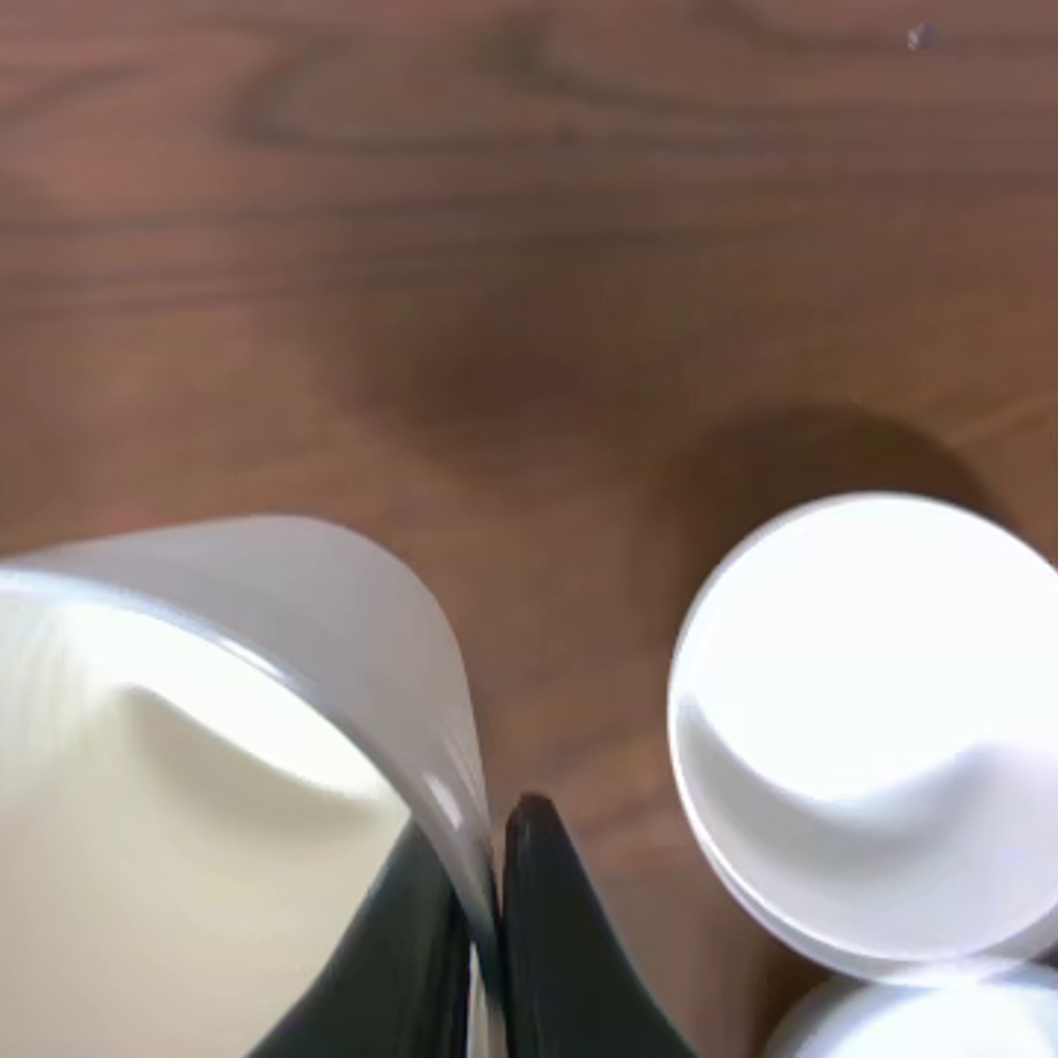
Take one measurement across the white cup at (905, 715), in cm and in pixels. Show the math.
Physical span ≈ 12.0 cm
Edges: (905, 498), (905, 977)
Span in the image = 977 - 498 = 479 px
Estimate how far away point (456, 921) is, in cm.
7.1
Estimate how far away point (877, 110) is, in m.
0.324
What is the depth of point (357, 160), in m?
0.321
